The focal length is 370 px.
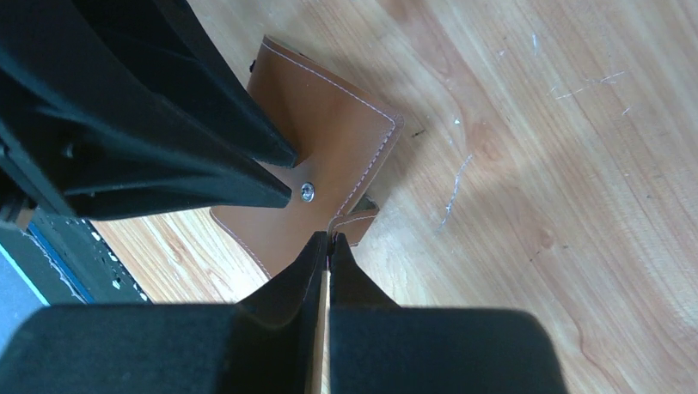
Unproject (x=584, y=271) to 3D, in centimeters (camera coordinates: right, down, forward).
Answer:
(10.2, 3.2, 16.0)

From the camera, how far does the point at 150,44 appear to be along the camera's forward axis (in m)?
0.114

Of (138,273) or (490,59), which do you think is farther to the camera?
(138,273)

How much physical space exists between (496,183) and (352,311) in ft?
0.467

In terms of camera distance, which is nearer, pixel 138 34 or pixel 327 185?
pixel 138 34

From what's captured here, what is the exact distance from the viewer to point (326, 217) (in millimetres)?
163

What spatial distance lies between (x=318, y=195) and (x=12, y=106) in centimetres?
10.5

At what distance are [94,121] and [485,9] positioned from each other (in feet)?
0.442

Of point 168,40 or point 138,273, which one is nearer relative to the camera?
point 168,40

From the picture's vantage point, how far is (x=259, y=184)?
5.56 inches

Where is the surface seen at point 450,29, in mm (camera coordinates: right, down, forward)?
(40, -66, 146)

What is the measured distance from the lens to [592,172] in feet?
0.477

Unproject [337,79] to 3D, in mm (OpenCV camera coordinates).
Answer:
(-5, -49, 153)

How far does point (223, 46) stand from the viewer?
183 millimetres

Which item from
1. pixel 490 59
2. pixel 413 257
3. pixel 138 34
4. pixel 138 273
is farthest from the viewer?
pixel 138 273

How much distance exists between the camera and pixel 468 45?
0.476 ft

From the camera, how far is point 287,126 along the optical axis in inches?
6.57

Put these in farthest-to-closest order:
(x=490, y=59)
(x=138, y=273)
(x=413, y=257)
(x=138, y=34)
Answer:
(x=138, y=273)
(x=413, y=257)
(x=490, y=59)
(x=138, y=34)

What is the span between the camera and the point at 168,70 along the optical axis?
4.79 inches

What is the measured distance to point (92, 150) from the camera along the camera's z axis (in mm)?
119

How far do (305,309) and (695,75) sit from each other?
14.9 cm

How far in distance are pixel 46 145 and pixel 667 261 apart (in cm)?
21.9

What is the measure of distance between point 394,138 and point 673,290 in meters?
0.129
